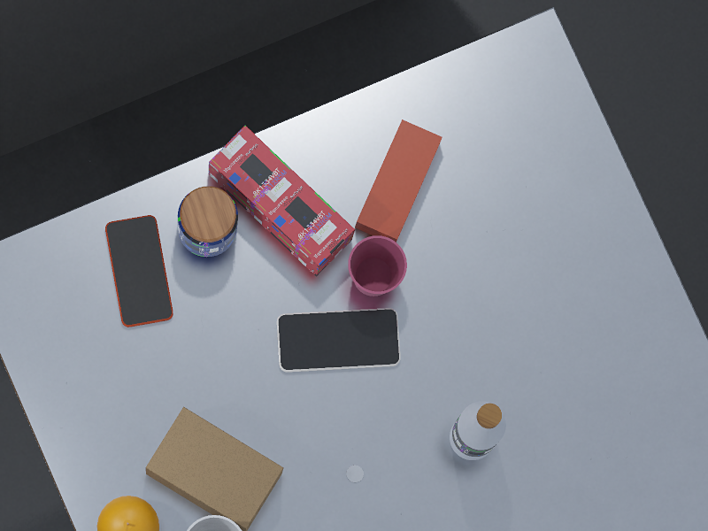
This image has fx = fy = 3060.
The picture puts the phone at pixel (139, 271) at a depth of thirteen feet.
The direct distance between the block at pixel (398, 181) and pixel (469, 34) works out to three feet.
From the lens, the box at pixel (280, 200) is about thirteen feet away.
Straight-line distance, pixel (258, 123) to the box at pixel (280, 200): three feet.
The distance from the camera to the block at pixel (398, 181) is thirteen feet.
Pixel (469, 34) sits sixteen feet from the camera.
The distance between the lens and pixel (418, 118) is thirteen feet.
